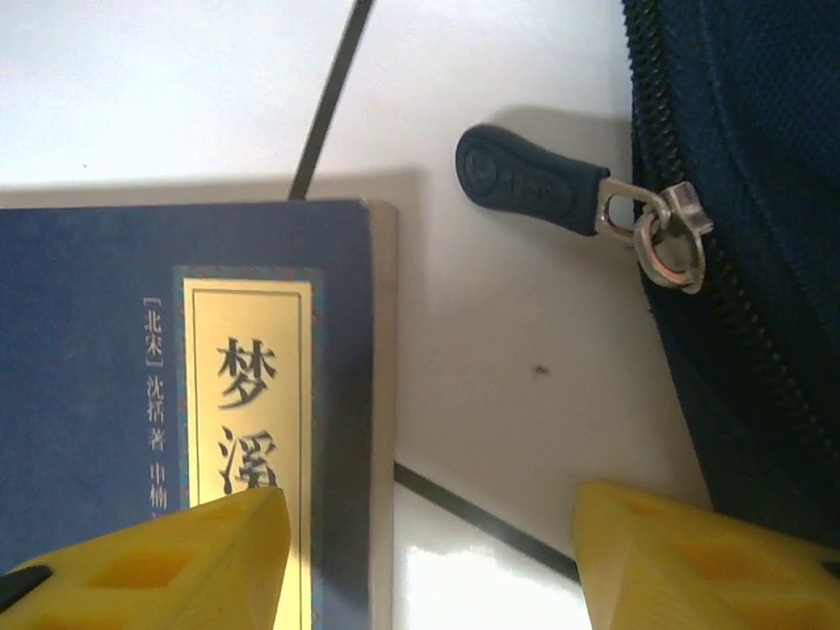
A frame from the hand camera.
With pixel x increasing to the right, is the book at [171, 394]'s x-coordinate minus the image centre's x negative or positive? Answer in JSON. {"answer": "negative"}
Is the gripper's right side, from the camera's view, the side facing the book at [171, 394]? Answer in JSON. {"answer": "no"}
